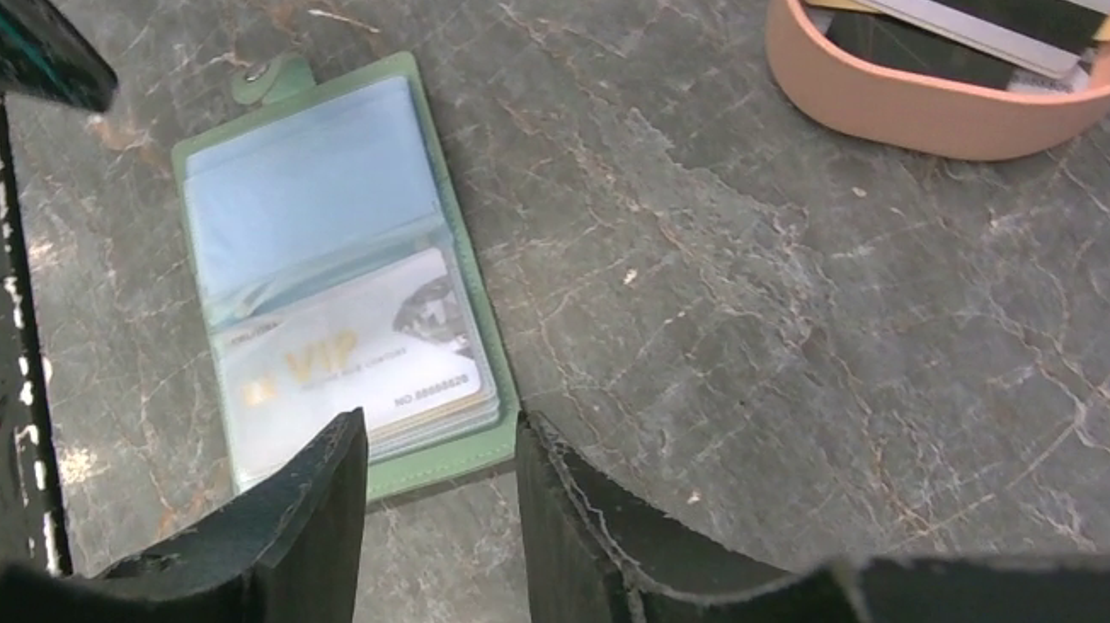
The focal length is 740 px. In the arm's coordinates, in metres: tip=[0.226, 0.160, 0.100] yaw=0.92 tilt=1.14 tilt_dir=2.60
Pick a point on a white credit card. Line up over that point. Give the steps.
White credit card: pixel (368, 348)
Where the gripper would land: (503, 459)
Error right in the image: about -0.044 m
Error up in the image: about 0.037 m
Image right, in the arm's axes = (cos(yaw), sin(yaw)) = (cos(0.92), sin(0.92)) = (0.606, 0.796)
Image up, in the arm's axes = (-sin(yaw), cos(yaw)) = (-0.796, 0.606)
Move = error right * image right + error up * image up = -0.044 * (0.606, 0.796) + 0.037 * (-0.796, 0.606) = (-0.056, -0.013) m
New position = tip + move = (0.226, 0.160) + (-0.056, -0.013) = (0.170, 0.147) m
Length of the move = sqrt((-0.056)^2 + (-0.013)^2) = 0.057 m
Already lined up (within 0.02 m)? 0.057 >= 0.02, so no
